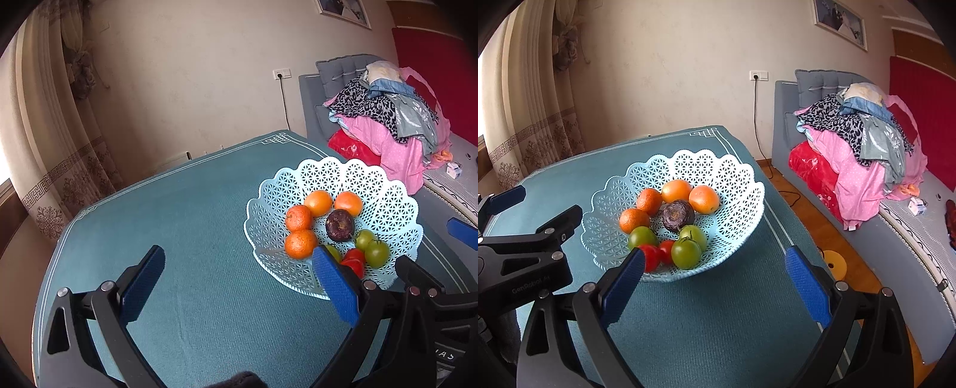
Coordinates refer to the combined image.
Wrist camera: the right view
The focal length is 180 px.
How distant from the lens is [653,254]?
0.160 meters

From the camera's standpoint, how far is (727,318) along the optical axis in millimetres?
143

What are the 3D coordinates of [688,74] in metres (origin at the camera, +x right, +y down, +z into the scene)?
(-0.205, -0.959, 1.190)

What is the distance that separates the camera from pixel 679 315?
0.146m

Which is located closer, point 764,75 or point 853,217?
point 853,217

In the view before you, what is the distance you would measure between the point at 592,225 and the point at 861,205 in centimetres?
116.2

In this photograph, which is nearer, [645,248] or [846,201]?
[645,248]

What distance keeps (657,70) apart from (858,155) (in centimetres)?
148.0

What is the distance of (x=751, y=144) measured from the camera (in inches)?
66.59

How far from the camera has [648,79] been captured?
1132 millimetres

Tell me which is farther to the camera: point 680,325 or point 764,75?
point 764,75

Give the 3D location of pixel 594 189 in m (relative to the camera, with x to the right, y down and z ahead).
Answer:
(-0.255, -0.017, 0.328)

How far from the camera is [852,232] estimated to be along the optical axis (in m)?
0.909

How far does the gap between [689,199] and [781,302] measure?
176mm

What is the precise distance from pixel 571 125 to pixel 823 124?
1.931 m

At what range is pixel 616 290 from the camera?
0.069 meters

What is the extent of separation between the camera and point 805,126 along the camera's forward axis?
1.269 meters
